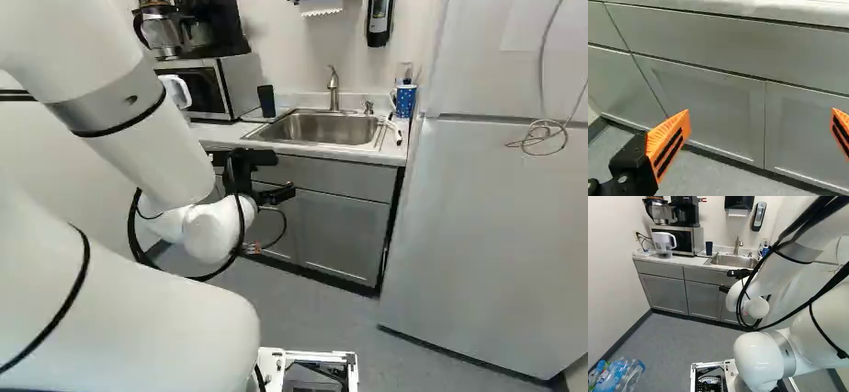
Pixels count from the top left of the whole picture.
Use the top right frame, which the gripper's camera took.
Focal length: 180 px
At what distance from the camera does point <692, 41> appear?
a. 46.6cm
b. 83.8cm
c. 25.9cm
a
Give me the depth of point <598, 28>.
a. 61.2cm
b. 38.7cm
a
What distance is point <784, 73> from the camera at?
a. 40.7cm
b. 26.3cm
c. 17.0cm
a
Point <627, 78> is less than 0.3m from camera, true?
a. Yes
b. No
b
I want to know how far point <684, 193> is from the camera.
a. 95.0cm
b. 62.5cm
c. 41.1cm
a
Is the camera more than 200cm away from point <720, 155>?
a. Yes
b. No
b
